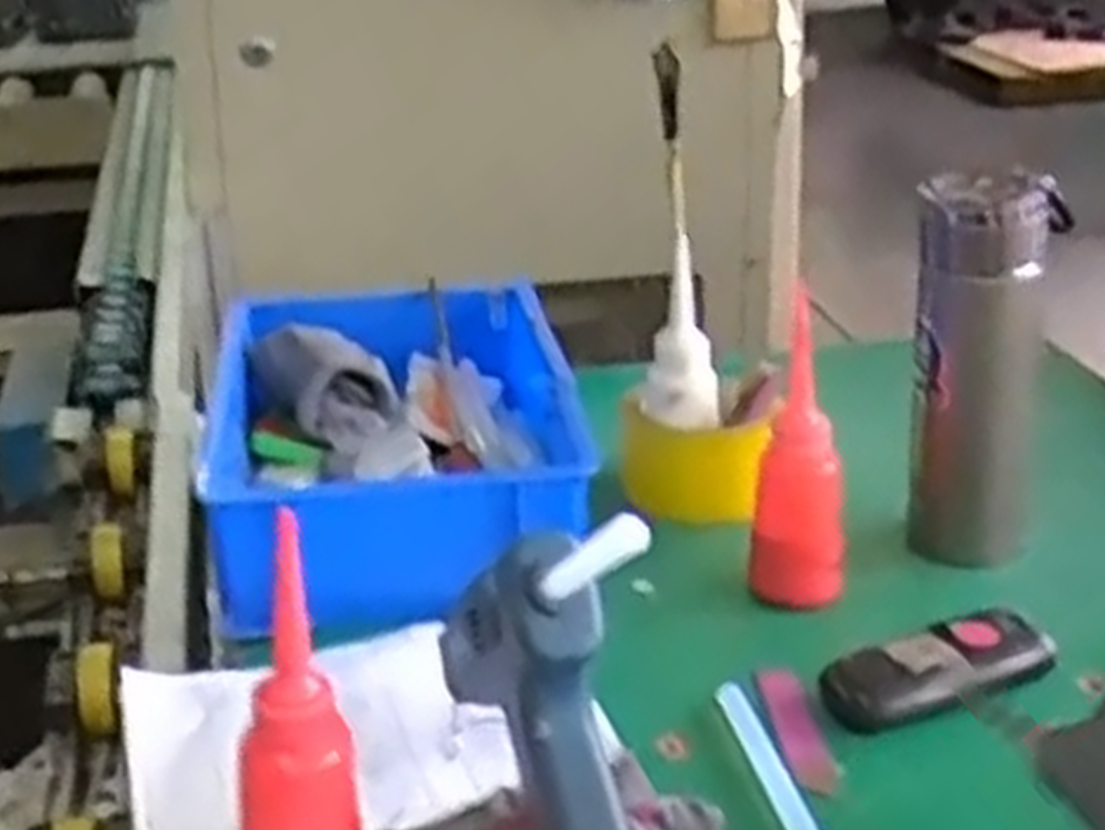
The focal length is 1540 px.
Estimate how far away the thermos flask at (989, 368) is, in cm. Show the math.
Endpoints: (998, 172), (984, 567)
True span ~ 21.3 cm
Span in pixels = sqrt((998 - 984)**2 + (567 - 172)**2) = 395 px
Depth = focal length * true span / span in pixels = 1540 * 21.3 / 395 = 83.0 cm
